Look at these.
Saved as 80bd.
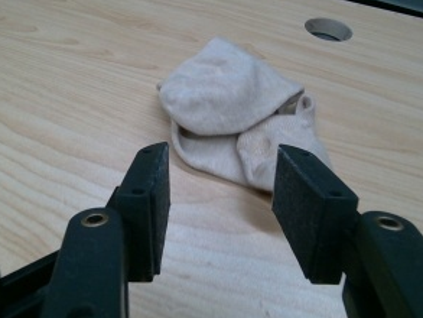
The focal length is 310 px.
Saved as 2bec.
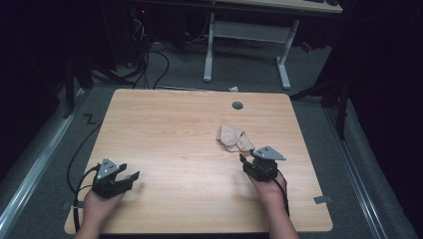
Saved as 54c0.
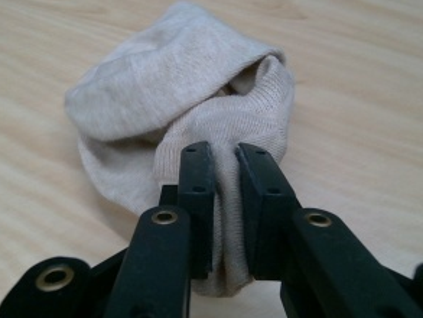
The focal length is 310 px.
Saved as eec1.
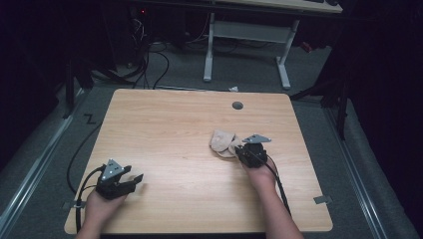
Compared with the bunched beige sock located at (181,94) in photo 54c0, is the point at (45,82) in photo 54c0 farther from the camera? yep
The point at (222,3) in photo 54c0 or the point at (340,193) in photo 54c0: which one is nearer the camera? the point at (340,193) in photo 54c0
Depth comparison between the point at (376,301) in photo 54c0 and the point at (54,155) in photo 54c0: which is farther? the point at (54,155) in photo 54c0
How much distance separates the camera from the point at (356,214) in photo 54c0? 14.7 cm
